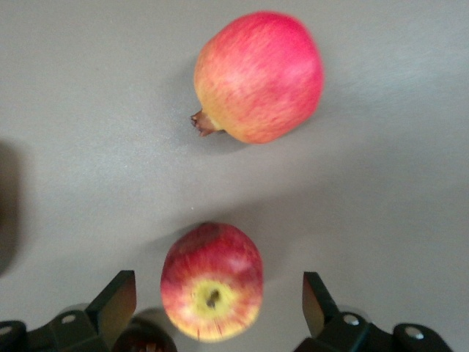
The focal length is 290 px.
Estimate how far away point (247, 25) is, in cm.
14.6
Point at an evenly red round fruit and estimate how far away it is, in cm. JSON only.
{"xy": [258, 75], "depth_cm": 14.3}
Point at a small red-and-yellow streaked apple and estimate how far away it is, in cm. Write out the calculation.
Pixel: (213, 281)
Endpoints: (160, 282), (262, 282)
Size in the image = 262 - 160 = 102 px
Actual size ~ 6.3 cm
Depth = focal length * actual size / size in the image = 290 * 6.3 / 102 = 17.9 cm
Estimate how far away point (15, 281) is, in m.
0.23
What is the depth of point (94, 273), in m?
0.23
